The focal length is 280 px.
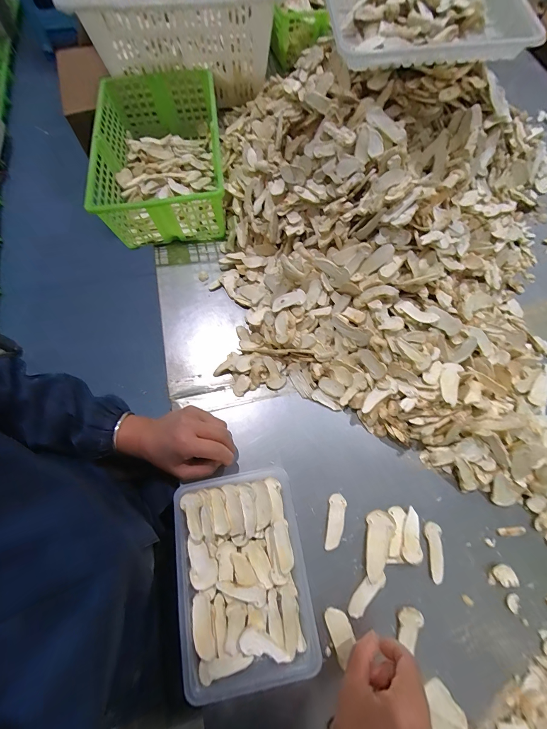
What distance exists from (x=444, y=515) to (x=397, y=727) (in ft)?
0.739

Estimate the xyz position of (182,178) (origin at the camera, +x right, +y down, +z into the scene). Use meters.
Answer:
(-0.177, -0.361, 0.552)

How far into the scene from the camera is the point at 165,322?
0.483 meters

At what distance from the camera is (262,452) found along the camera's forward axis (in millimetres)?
410

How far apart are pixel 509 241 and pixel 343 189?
0.331 meters

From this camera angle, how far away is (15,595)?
185mm

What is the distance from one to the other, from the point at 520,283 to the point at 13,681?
2.602 feet

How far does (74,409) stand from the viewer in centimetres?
35.2

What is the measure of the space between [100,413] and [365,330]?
37.5 cm

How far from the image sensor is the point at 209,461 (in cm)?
36.8

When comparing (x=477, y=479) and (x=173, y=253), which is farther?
(x=173, y=253)

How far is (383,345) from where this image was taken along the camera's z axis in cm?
40.4

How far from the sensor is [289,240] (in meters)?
0.477

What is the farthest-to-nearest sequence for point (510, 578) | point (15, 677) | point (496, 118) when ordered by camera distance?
point (496, 118)
point (510, 578)
point (15, 677)

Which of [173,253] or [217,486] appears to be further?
[173,253]

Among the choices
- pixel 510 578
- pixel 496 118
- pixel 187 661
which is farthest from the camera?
pixel 496 118

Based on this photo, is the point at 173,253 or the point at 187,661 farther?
the point at 173,253

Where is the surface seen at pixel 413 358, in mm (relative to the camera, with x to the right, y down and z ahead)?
(198, -8, 401)

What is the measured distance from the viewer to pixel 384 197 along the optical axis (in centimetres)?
39.7

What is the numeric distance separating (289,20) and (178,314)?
82.9 centimetres

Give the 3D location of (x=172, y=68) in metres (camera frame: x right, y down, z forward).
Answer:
(-0.220, -0.646, 0.620)

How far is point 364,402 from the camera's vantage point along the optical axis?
0.414 m

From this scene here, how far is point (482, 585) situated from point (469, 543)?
1.82 inches
